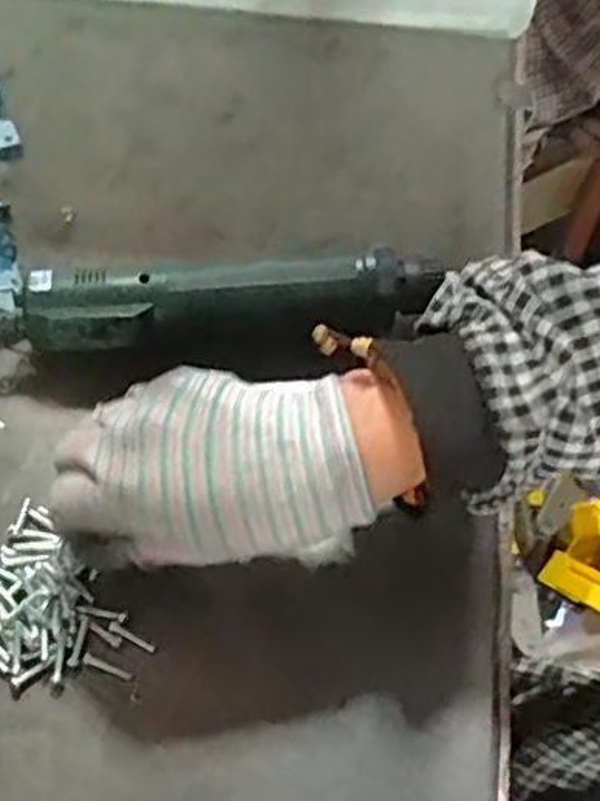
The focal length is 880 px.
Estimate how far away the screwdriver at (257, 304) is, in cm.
44.6
